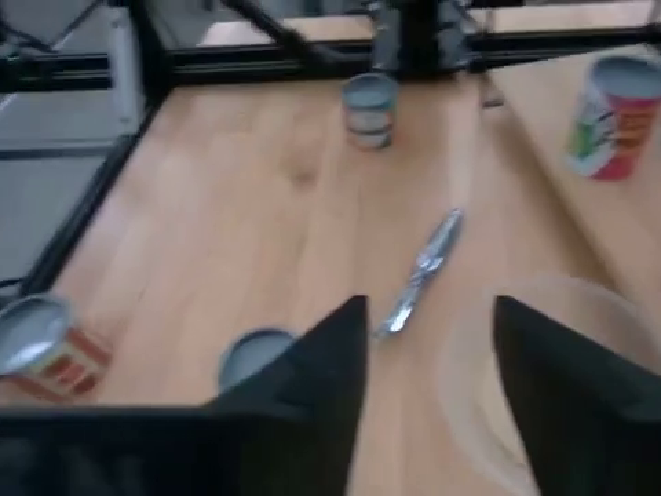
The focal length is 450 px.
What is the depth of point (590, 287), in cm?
32.3
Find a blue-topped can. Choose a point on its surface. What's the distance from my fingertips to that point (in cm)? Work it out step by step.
Where the fingertips would meet: at (434, 323), depth ≈ 10.9 cm
Blue-topped can: at (371, 88), depth ≈ 48.8 cm
Ahead = object depth − fingertip depth = 48.8 − 10.9 = 37.9 cm
Right of the fingertips ≈ -3.3 cm
Down from the fingertips ≈ -19.2 cm
Total distance = √(ahead² + right² + down²) = √(37.9² + (-3.3)² + (-19.2)²) = 42.6 cm
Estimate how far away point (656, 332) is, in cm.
29.8
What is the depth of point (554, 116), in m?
0.453
